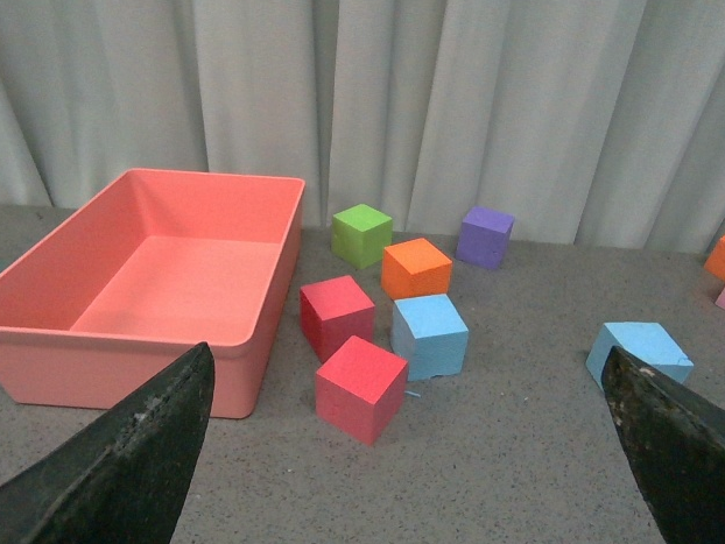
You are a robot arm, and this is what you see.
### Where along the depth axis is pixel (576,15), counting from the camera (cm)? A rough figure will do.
The z-distance from the camera to pixel (576,15) is 56 centimetres.

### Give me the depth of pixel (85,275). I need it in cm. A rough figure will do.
The distance from the camera to pixel (85,275) is 53 centimetres.

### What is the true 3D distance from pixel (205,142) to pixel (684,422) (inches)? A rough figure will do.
The estimated distance from pixel (684,422) to pixel (205,142) is 28 inches.

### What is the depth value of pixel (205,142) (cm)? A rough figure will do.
Pixel (205,142) sits 70 centimetres from the camera.

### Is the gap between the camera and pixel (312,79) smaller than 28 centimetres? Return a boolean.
False

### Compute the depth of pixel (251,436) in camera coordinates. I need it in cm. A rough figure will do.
Looking through the camera, pixel (251,436) is about 41 centimetres away.

